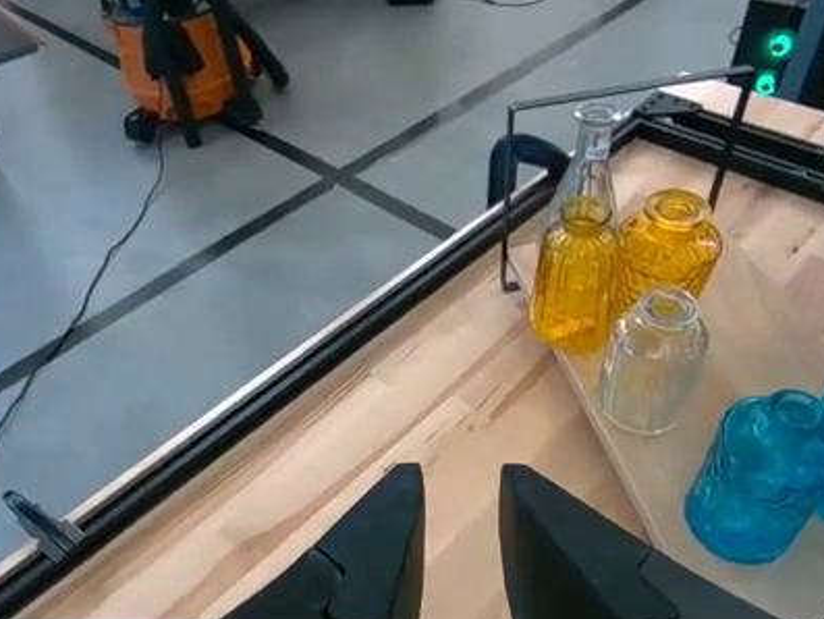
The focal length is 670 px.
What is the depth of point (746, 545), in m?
0.381
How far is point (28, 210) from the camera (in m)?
2.315
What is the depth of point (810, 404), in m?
0.342
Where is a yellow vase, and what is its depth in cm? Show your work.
Location: (667, 233)
Endpoints: (623, 252), (719, 236)
Size in the image = √((719 - 623)² + (252 - 236)²) = 97 px
Real size ≈ 6.6 cm
Distance from the camera = focal length × real size / size in the image = 670 × 6.6 / 97 = 45.6 cm
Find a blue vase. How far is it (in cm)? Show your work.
Location: (773, 464)
Endpoints: (714, 440), (813, 509)
Size in the image = √((813 - 714)² + (509 - 440)²) = 121 px
Real size ≈ 6.0 cm
Distance from the camera = focal length × real size / size in the image = 670 × 6.0 / 121 = 33.2 cm
